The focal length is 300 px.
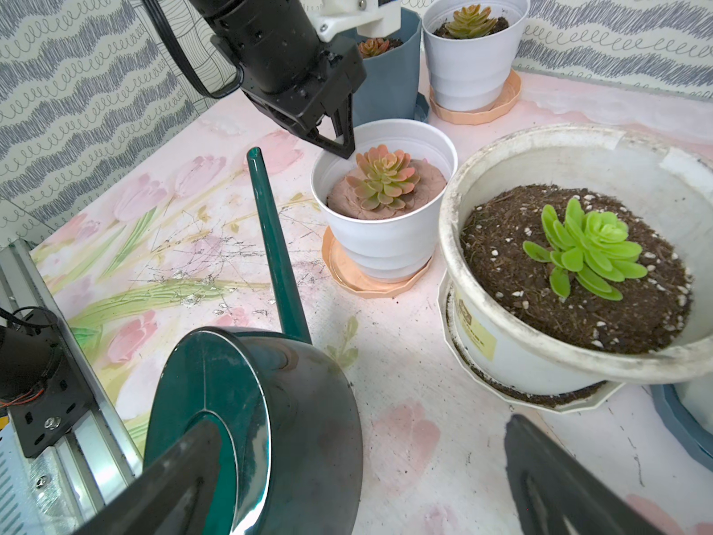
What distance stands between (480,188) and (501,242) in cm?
4.2

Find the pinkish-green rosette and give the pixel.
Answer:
(383, 178)

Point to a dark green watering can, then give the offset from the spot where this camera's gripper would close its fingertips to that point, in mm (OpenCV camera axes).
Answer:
(258, 417), offset (-50, 21, 55)

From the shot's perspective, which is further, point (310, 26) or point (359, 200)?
point (359, 200)

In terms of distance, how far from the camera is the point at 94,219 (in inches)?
20.47

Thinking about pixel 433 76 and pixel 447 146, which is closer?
pixel 447 146

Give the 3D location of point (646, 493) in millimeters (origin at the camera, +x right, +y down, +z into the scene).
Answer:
(210, 152, 218)

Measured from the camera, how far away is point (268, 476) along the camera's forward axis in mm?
144

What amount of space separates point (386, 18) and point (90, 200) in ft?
2.16

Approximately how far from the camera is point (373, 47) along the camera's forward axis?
15.92 inches

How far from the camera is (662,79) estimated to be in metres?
0.42

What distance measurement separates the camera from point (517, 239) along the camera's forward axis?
217 millimetres

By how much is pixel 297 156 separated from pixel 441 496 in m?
0.46

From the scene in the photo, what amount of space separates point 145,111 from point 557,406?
31.01 inches

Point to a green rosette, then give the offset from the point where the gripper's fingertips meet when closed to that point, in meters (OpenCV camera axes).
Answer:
(581,260), offset (0.136, -0.053, 0.085)

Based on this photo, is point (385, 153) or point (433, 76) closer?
point (385, 153)

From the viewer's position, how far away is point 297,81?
0.21 m

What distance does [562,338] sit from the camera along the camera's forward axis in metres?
0.18

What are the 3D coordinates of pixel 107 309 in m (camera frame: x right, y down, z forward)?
(-0.340, 0.053, 0.410)

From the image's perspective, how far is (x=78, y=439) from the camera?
0.33 meters
